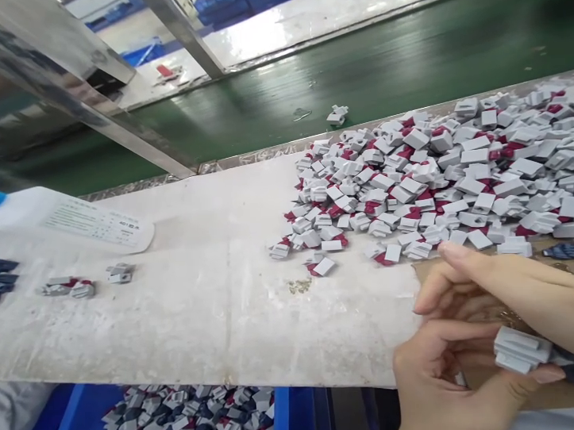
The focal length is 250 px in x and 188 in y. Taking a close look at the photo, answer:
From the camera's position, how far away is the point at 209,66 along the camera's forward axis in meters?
0.705

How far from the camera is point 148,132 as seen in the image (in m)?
0.434

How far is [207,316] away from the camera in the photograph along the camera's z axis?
319mm

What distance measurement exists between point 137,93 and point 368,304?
1093 mm

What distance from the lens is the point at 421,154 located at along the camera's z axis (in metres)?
0.274

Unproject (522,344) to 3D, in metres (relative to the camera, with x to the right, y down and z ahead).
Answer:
(0.115, 0.085, 0.099)

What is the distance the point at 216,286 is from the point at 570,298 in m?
0.340

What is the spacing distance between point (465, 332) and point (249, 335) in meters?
0.234

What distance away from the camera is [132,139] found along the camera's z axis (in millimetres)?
420

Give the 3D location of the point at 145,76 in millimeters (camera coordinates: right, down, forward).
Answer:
(-481, -645, 1045)

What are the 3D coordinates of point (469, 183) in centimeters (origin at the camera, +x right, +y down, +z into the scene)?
(18.3, -4.3, 22.8)

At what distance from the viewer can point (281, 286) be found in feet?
0.980

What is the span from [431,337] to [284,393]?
32.1cm

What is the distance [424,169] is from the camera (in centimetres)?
24.0

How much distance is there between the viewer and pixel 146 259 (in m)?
0.431

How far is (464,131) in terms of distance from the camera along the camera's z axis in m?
0.244

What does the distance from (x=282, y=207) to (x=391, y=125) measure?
7.83 inches

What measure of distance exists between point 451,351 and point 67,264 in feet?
2.031
